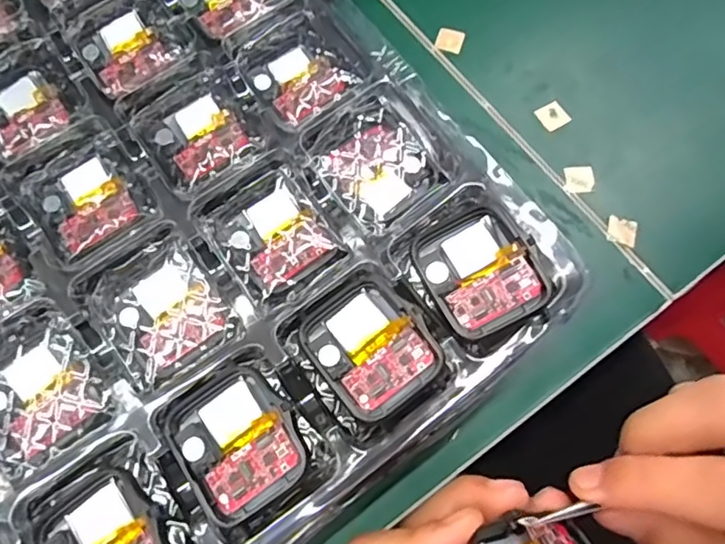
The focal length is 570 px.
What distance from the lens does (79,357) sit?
0.195 m

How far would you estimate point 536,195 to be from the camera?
1.022 ft

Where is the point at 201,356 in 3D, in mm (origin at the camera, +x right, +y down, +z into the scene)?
(-58, 30, 200)

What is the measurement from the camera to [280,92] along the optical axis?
0.788 feet

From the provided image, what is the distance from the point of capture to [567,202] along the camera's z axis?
0.312 metres

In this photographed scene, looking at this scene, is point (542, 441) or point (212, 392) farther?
point (542, 441)

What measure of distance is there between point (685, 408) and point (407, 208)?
114 millimetres

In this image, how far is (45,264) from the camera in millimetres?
204

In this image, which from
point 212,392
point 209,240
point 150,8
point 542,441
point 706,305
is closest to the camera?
point 212,392

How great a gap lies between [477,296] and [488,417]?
0.374 feet

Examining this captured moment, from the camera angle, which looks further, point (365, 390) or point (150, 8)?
point (150, 8)

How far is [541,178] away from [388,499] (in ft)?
0.628

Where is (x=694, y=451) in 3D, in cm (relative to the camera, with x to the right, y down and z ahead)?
(10.5, 5.7, 18.8)

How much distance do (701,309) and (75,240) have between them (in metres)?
0.936

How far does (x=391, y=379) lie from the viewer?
0.620ft

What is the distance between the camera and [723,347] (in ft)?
3.017

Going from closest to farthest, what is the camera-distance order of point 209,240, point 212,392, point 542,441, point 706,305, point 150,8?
1. point 212,392
2. point 209,240
3. point 150,8
4. point 542,441
5. point 706,305

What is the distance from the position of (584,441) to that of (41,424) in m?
0.471

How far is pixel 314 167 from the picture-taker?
0.723 ft

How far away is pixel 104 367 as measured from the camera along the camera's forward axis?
195 millimetres

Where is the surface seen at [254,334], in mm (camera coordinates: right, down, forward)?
(-39, 23, 204)

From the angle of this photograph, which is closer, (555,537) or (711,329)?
(555,537)

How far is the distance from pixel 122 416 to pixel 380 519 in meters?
0.169
